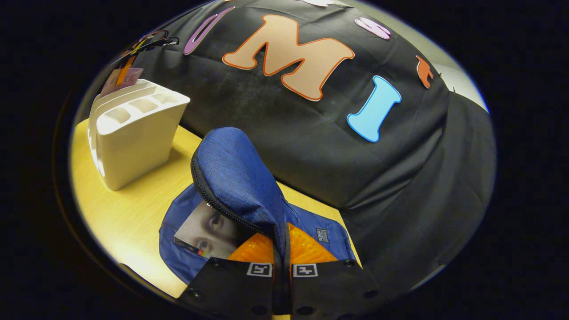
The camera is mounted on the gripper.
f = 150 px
Q: What's the depth of point <243, 87> in this frame (cm)? Digits only.
A: 38.9
Q: Tell me the distance from the viewpoint to point <228, 205>. Use cm. Digits only.
A: 9.1
Q: What distance separates point <302, 101> from the camera (cm)? Digits only.
A: 41.5
Q: When you look at this picture and think about how far things are from the camera, which would you say is nearer, point <382, 139> or point <269, 223>?
A: point <269, 223>
